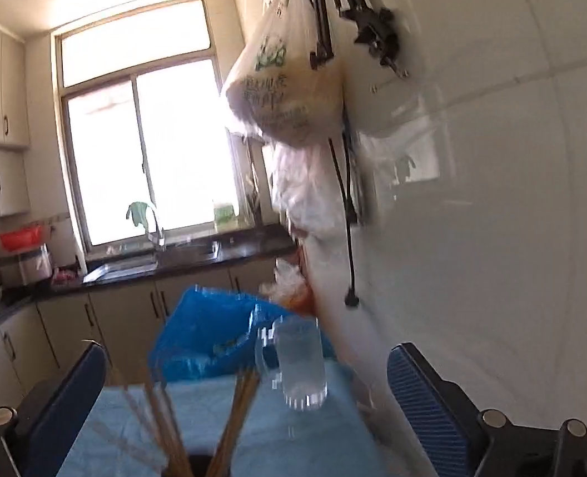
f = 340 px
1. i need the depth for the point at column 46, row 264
150.6cm
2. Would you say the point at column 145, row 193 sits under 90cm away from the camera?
No
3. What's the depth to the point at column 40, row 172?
181.5cm
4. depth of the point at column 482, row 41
24.8cm
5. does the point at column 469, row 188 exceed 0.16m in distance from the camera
Yes
